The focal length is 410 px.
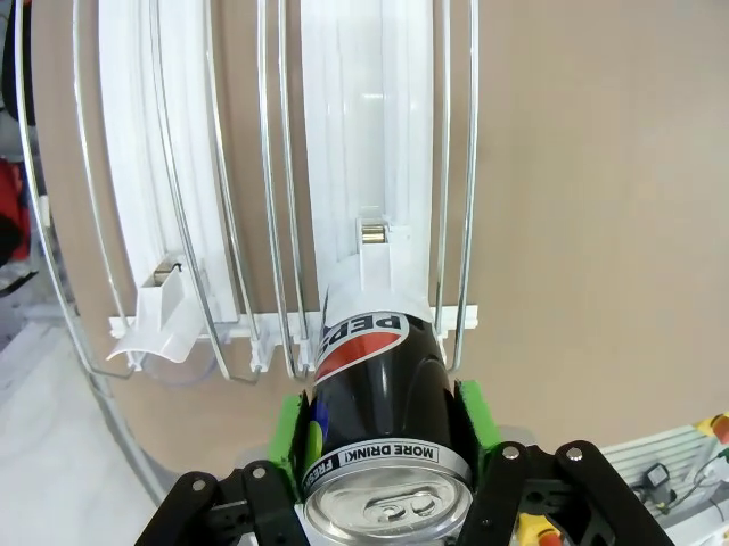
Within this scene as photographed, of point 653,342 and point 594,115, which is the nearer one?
point 594,115

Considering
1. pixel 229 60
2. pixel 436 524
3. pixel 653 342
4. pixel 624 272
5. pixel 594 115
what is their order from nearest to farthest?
pixel 436 524
pixel 229 60
pixel 594 115
pixel 624 272
pixel 653 342

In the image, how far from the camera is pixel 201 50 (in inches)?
6.85

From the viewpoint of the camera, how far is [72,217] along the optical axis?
0.21 m

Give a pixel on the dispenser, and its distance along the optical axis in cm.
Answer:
(365, 148), 20.3 cm

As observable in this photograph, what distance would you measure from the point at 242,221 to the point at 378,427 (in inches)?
6.11

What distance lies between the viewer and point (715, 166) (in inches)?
8.44

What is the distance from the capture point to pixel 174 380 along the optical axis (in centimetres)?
27.8

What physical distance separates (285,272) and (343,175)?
6.8 centimetres

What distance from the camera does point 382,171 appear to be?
210 millimetres

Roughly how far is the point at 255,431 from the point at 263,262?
0.484 feet

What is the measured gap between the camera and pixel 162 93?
18.2 centimetres

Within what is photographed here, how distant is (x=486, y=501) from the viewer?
8.4 centimetres

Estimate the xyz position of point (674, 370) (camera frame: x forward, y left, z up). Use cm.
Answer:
(30.1, -27.5, -6.9)

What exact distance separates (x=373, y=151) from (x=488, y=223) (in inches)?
3.14

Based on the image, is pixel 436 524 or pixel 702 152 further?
pixel 702 152

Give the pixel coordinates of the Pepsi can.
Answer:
(382, 387)

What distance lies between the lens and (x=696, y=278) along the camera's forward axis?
257 millimetres

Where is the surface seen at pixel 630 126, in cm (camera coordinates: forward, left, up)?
(20.4, -15.8, 10.3)
